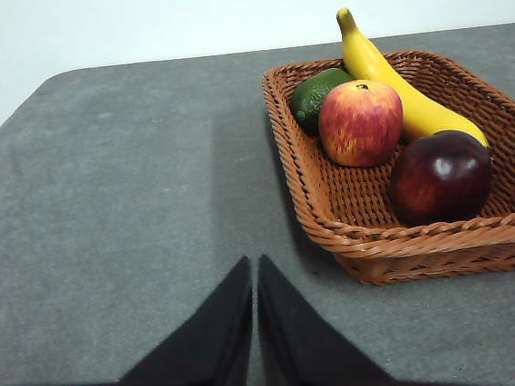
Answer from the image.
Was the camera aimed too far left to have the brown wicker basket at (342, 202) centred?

yes

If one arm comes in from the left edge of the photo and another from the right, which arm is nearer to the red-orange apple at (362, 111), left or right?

right

